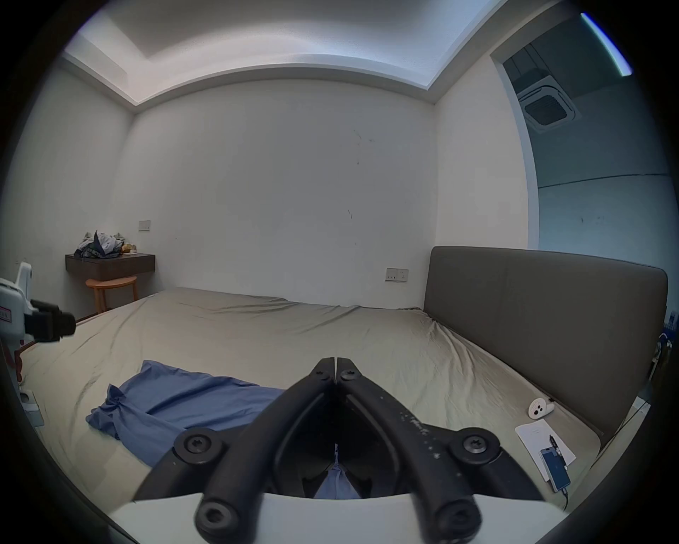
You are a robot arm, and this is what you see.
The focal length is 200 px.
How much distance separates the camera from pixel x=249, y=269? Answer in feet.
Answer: 4
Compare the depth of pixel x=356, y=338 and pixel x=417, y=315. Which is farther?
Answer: pixel x=417, y=315
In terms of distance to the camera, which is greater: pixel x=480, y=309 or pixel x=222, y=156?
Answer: pixel x=222, y=156
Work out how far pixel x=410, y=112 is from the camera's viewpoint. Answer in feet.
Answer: 4
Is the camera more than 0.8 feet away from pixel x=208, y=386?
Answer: yes
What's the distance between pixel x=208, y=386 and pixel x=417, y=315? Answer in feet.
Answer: 4
